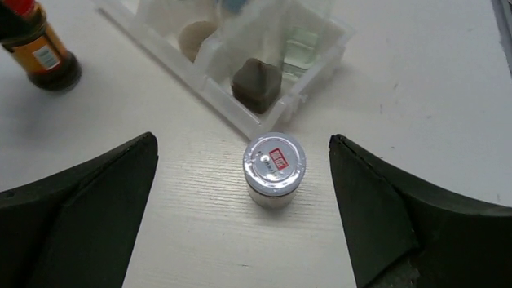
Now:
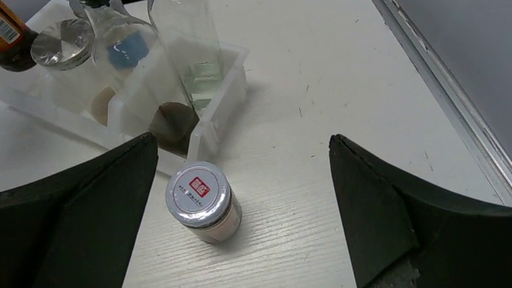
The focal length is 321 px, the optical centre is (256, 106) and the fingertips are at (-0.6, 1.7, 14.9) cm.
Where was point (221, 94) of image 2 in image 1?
[316, 69]
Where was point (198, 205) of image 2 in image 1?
[273, 176]
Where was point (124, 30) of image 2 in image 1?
out of view
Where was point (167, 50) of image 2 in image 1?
[285, 11]
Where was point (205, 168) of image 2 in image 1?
[290, 143]
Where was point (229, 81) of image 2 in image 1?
[328, 58]
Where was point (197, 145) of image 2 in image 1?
[279, 113]
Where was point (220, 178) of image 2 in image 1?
[300, 158]
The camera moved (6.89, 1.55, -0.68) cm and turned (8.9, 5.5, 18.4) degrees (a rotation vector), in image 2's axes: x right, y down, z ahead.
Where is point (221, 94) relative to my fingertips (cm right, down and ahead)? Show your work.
Same point in image 1: (316, 69)
Lens distortion: small
With the camera's turn undone = (316, 69) rotated by (-8.9, -5.5, -18.4) degrees = (278, 107)
Disparity in x = 278 − 221 = 57 px
Pixels from centre = 278 − 256 = 22 px
Depth = (focal length × move right − pixels from centre × move ahead) / disparity = (321 × 6.89 − 22 × (-0.68)) / 57 = (2211.69 − (-14.96)) / 57 = 2226.65 / 57 = 39.1 cm
Right of the camera = (x − centre x) × depth / focal length = (221 − 256) × 39.1 / 321 = -4.3 cm
Down from the camera = (y − centre y) × depth / focal length = (94 − 106) × 39.1 / 321 = -1.5 cm
Offset = (right, down, depth) − fingertips = (-4.3, -1.5, 39.1) − (-0.6, 1.7, 14.9) = (-3.7, -3.2, 24.2) cm
Would the fingertips close on that exact spot? no
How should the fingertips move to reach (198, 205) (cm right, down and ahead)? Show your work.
Same point in image 1: (273, 176)
Lens distortion: small
With the camera's turn undone = (273, 176) rotated by (-8.9, -5.5, -18.4) degrees = (273, 225)
Disparity in x = 273 − 198 = 75 px
Pixels from centre = 273 − 256 = 17 px
Depth = (focal length × move right − pixels from centre × move ahead) / disparity = (321 × 6.89 − 17 × (-0.68)) / 75 = (2211.69 − (-11.56)) / 75 = 2223.25 / 75 = 29.6 cm
Right of the camera = (x − centre x) × depth / focal length = (198 − 256) × 29.6 / 321 = -5.3 cm
Down from the camera = (y − centre y) × depth / focal length = (205 − 106) × 29.6 / 321 = 9.1 cm
Offset = (right, down, depth) − fingertips = (-5.3, 9.1, 29.6) − (-0.6, 1.7, 14.9) = (-4.7, 7.4, 14.7) cm
Would the fingertips close on that exact spot? no
